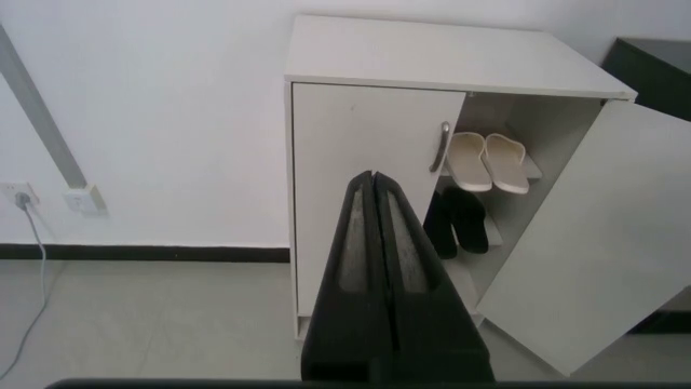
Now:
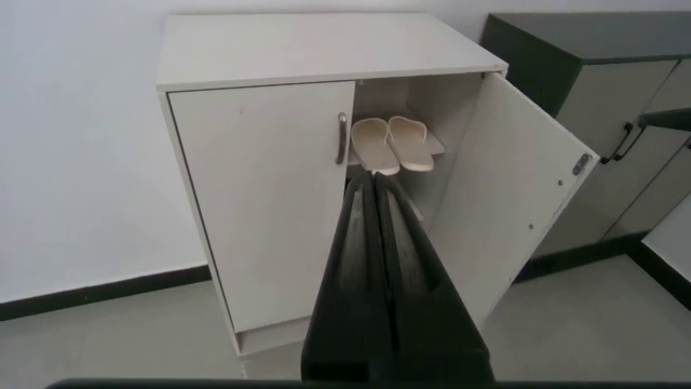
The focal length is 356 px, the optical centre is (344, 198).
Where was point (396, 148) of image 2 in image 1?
[490, 166]
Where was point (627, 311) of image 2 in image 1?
out of view
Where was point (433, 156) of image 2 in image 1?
[529, 179]
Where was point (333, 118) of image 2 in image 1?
[436, 126]
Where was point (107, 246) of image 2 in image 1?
[202, 214]
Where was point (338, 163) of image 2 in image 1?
[432, 171]
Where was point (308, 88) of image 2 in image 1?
[419, 93]
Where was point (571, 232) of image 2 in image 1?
hidden
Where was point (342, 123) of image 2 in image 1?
[445, 133]
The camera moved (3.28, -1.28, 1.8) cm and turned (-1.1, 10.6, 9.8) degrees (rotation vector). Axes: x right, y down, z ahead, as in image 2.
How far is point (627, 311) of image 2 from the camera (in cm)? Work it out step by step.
Match in image 1: out of view, so can't triangulate
Estimated depth ≈ 111.1 cm
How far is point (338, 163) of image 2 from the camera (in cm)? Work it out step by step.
Match in image 1: (432, 171)
Lens distortion: small
Corrected for the turn = (432, 171) rotated by (1.1, -10.6, -9.8) degrees = (359, 156)
Disparity in x = 359 − 338 = 21 px
Pixels from centre = 359 − 344 = 15 px
Depth = (focal length × move right − pixels from centre × move ahead) / disparity = (356 × 3.28 − 15 × 1.8) / 21 = (1167.68 − 27) / 21 = 1140.68 / 21 = 54.3 cm
